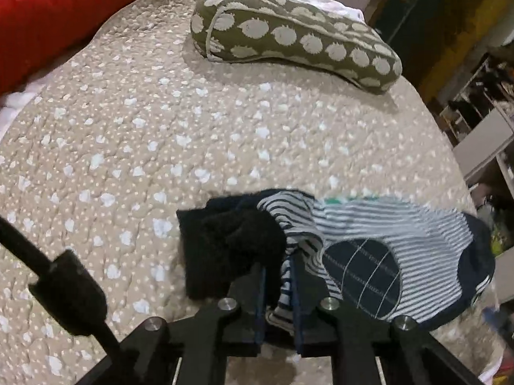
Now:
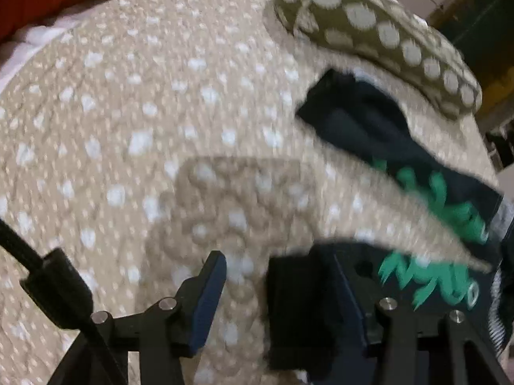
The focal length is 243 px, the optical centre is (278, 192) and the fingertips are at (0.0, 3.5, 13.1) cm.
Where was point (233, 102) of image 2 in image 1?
[155, 123]
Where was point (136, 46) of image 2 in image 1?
[88, 98]
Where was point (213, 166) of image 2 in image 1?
[143, 167]
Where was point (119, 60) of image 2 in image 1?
[76, 110]
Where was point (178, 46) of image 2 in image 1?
[117, 91]
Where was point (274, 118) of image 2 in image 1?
[186, 127]
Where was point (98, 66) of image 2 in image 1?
[63, 116]
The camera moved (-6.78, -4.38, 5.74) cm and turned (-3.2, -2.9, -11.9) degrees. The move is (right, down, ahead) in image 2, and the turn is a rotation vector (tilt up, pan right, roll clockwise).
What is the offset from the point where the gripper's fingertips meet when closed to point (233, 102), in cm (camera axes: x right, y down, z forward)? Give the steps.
Match in image 1: (155, 123)
Lens distortion: too large to triangulate
Estimated depth ≈ 18.0 cm
Right of the camera ≈ -3.5 cm
Down from the camera ≈ -7.1 cm
Offset = (right, down, depth) − fingertips = (-3.5, -7.1, 18.0) − (0.0, 3.5, 13.1) = (-3.5, -10.6, 4.9) cm
Between the fingers? no
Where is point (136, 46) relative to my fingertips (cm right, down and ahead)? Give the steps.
Match in image 1: (88, 98)
Lens distortion: too large to triangulate
Estimated depth ≈ 16.1 cm
Right of the camera ≈ -12.7 cm
Down from the camera ≈ -13.1 cm
Offset = (right, down, depth) − fingertips = (-12.7, -13.1, 16.1) − (0.0, 3.5, 13.1) = (-12.7, -16.6, 3.0) cm
Between the fingers? no
